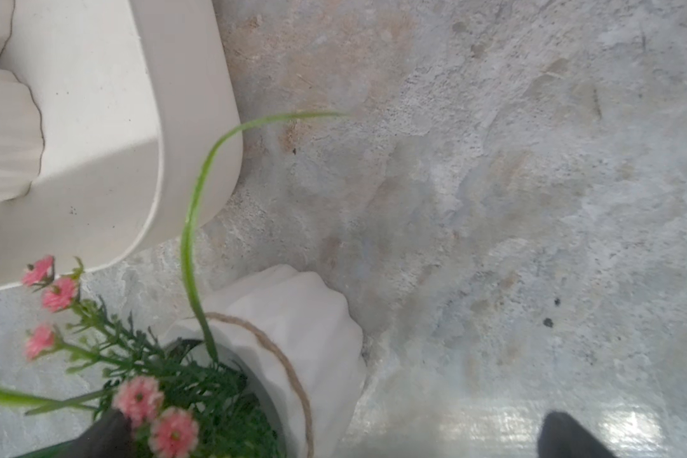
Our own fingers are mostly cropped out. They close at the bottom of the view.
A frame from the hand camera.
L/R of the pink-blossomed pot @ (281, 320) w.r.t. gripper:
left
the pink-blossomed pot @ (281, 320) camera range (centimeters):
18
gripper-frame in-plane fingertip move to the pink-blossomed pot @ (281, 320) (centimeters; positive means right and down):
(-3, 4)
